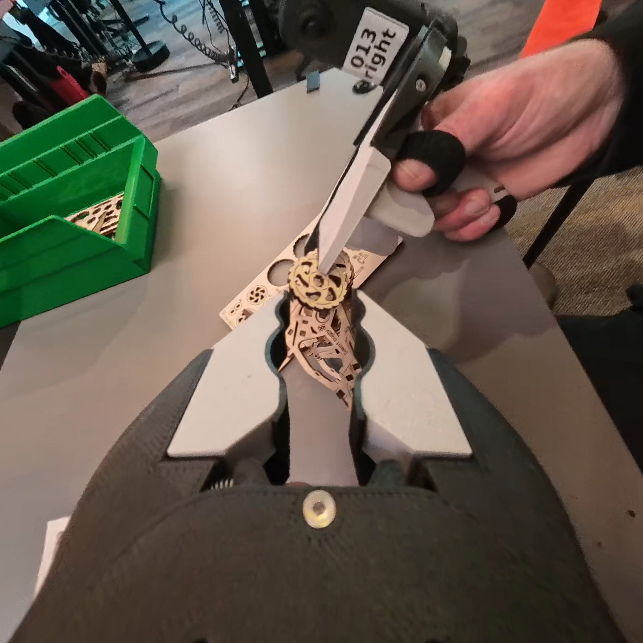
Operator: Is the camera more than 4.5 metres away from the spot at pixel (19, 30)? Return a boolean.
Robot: false
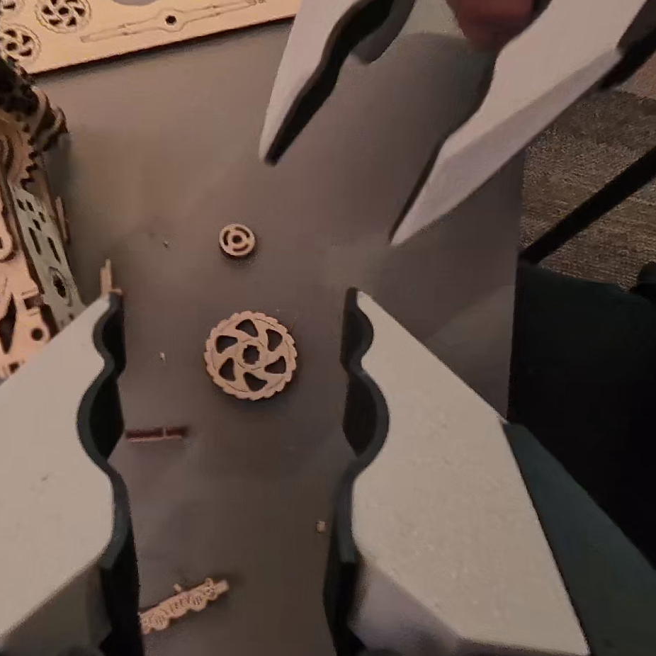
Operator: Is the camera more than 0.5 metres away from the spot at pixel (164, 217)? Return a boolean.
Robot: false
